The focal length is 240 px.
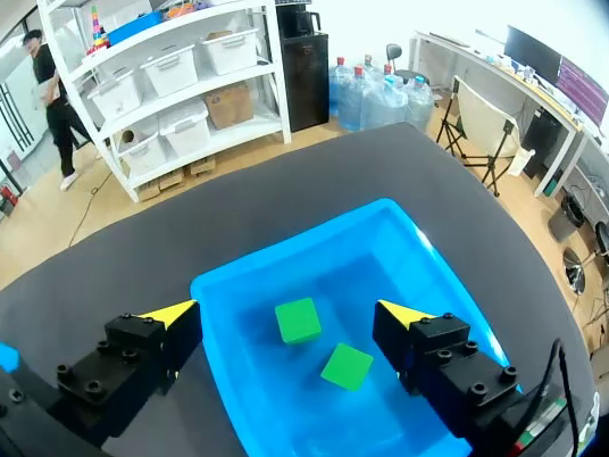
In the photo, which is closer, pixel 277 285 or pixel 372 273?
pixel 277 285

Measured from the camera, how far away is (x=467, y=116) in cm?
91.0

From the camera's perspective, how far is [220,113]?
1316 millimetres

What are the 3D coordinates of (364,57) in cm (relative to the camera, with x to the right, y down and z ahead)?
(50.1, -138.6, 155.2)

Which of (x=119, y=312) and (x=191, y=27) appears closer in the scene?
(x=119, y=312)

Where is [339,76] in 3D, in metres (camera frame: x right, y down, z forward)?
(0.241, -1.012, 1.366)

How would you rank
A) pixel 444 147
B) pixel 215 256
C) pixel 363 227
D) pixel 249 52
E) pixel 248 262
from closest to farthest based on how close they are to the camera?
pixel 248 262
pixel 363 227
pixel 215 256
pixel 249 52
pixel 444 147

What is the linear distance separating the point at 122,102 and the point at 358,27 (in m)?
1.722

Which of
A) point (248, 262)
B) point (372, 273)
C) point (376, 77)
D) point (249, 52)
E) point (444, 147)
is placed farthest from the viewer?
point (444, 147)

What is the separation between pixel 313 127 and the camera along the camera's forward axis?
5.332 ft

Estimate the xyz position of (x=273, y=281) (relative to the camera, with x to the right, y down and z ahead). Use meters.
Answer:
(-0.024, 0.042, 0.186)

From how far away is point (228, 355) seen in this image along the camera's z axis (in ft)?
0.465

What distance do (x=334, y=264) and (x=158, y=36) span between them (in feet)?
5.668

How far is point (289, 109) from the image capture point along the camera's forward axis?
1.440 m

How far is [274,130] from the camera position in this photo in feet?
4.734

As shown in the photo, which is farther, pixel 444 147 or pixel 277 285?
pixel 444 147

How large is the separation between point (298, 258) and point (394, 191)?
0.178 meters

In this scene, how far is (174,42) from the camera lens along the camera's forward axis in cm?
102.5

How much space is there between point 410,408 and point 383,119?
1.424 m

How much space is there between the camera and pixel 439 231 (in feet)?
0.819

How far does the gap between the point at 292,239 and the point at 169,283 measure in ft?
0.524

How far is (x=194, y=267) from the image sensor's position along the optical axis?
240mm

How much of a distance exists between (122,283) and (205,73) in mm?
1337
